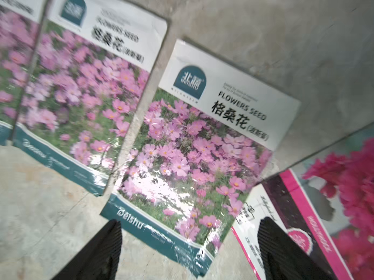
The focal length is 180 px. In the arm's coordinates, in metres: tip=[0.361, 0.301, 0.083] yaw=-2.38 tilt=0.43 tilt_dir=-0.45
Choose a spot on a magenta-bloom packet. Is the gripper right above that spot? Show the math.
Magenta-bloom packet: pixel (370, 202)
Where the gripper would land: (197, 180)
Error right in the image ≈ 0.138 m
Error up in the image ≈ -0.010 m
Image right, in the arm's axes = (cos(yaw), sin(yaw)) = (cos(-2.38), sin(-2.38)) = (-0.724, -0.690)
Image up, in the arm's axes = (-sin(yaw), cos(yaw)) = (0.690, -0.724)
Move = error right × image right + error up × image up = 0.138 × (-0.724, -0.690) + (-0.010) × (0.690, -0.724) = (-0.107, -0.088) m
Goal = tip + move = (0.361, 0.301) + (-0.107, -0.088) = (0.254, 0.213) m
Length of the move = √((-0.107)² + (-0.088)²) = 0.139 m
Lined up (within 0.02 m)? 0.139 ≥ 0.02, so no
